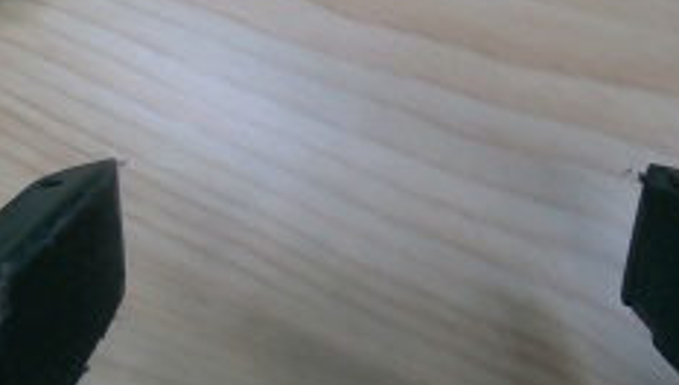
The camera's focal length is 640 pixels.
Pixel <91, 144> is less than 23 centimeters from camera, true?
Yes

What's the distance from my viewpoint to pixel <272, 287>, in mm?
Estimated at 128 millimeters.

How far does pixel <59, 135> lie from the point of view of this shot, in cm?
Its depth is about 14.5 centimeters.

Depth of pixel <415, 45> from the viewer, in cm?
15.0 centimeters from the camera.

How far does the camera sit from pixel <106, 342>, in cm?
Roughly 12.5 centimeters from the viewpoint.

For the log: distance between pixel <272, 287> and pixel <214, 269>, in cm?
Around 1.3 centimeters, point to point.

